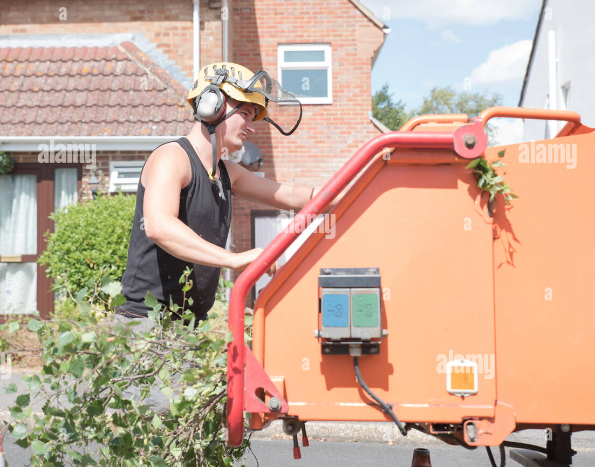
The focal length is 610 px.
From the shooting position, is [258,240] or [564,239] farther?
[258,240]

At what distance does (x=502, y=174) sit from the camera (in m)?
2.04

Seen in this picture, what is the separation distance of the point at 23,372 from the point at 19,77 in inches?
217

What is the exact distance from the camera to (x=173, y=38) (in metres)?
11.3

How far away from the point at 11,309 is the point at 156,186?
354 inches

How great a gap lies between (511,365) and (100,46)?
1102 cm

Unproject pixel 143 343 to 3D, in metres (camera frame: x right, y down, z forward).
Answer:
(-0.55, 0.39, 2.16)

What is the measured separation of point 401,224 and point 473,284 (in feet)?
1.03

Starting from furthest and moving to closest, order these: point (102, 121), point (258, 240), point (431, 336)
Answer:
point (258, 240) > point (102, 121) > point (431, 336)

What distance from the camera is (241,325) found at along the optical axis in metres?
2.06

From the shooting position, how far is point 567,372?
199 cm

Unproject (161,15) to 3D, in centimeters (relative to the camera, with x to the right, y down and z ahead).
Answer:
(-252, -402, 1136)

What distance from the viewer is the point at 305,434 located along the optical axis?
2306 millimetres

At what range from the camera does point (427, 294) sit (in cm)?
201

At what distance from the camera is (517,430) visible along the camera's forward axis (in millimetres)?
2139

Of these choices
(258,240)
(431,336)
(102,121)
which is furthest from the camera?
(258,240)

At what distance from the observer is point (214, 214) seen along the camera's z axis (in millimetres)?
2853

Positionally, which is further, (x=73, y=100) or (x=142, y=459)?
(x=73, y=100)

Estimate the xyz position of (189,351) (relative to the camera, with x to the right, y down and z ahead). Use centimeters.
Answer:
(-39, 43, 219)

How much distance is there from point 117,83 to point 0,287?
13.5 feet

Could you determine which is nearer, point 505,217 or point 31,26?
point 505,217

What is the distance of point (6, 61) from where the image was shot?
10975mm

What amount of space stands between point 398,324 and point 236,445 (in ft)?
2.28
